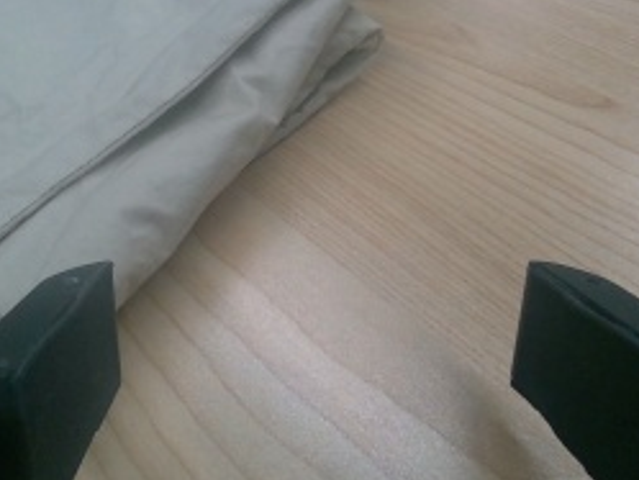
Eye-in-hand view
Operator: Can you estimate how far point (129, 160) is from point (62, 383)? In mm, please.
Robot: Estimated: 66 mm.
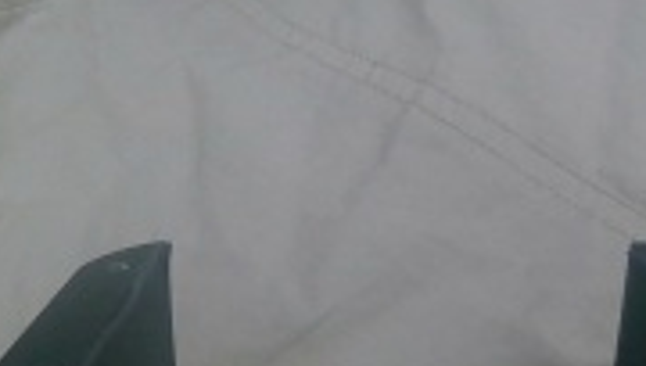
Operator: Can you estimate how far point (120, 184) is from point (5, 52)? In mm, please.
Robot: Estimated: 49 mm.
